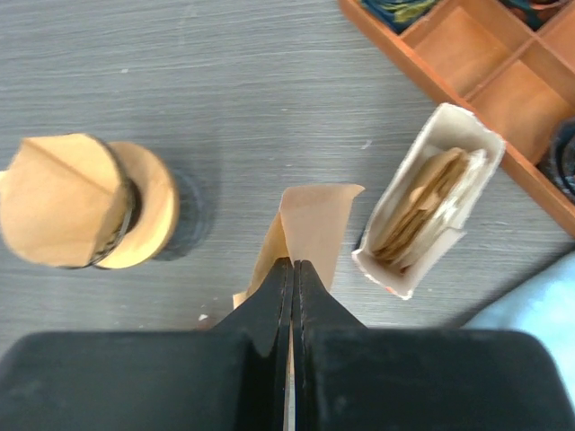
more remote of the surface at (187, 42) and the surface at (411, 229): The surface at (187, 42).
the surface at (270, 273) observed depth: 12.3 centimetres.
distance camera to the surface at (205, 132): 46.8 centimetres.
